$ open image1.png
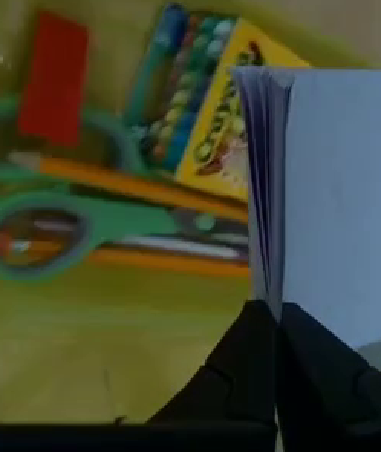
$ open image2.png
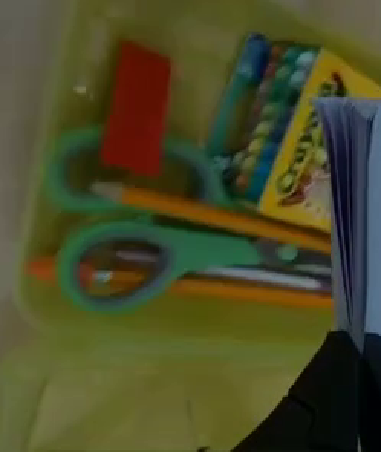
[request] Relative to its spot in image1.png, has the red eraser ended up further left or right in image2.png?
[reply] right
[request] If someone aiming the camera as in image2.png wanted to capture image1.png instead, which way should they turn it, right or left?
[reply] right
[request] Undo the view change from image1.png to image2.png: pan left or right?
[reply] right
